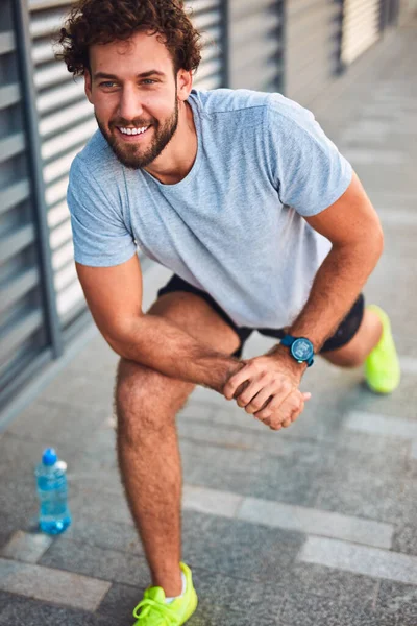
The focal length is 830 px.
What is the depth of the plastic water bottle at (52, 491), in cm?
299.2
